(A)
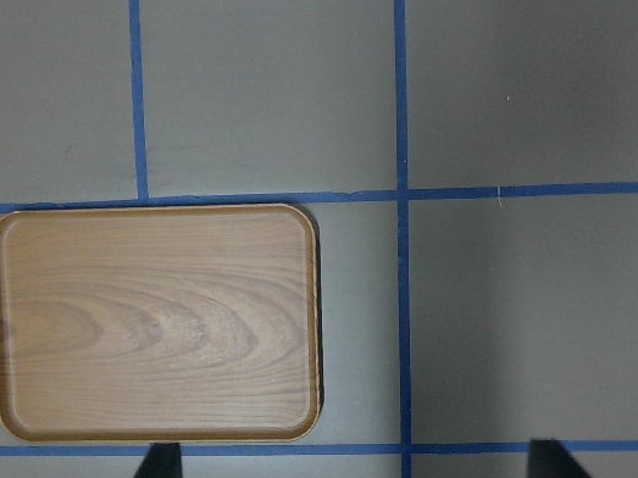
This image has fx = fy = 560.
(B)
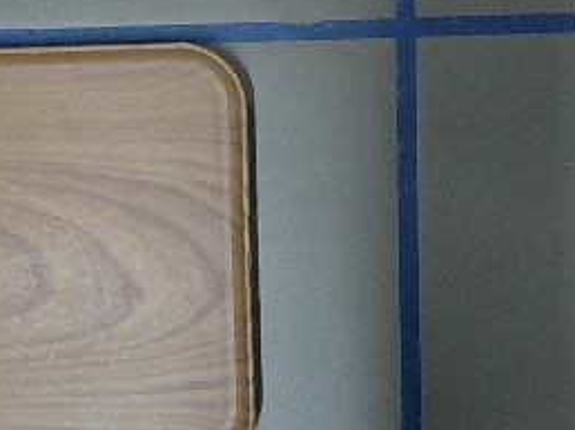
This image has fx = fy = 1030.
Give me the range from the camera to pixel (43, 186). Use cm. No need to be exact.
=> about 53 cm
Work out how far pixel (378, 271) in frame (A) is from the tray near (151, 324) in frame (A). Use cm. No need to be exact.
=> about 22 cm
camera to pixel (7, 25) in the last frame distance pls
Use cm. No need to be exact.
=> about 52 cm
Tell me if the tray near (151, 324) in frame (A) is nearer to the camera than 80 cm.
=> yes
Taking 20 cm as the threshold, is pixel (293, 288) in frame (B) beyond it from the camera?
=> yes
